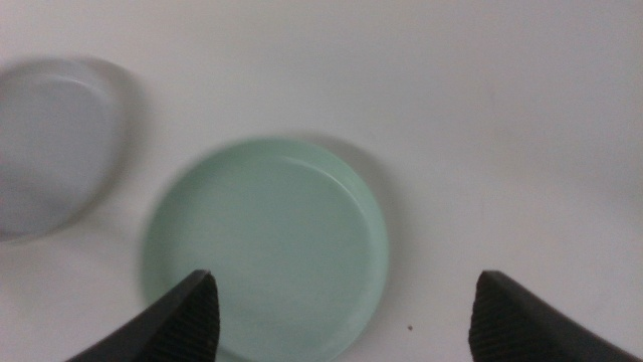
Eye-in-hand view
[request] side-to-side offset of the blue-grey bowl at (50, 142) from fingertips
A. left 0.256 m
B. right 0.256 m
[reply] A
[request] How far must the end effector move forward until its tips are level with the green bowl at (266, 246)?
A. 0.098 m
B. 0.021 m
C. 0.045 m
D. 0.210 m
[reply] D
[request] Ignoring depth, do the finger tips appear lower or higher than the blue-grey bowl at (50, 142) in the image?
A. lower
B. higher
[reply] A
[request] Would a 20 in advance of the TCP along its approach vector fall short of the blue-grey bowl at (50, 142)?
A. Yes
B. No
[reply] B
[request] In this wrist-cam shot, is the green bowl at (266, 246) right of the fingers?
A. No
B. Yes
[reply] A
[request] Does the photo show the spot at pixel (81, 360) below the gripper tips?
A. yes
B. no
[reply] A
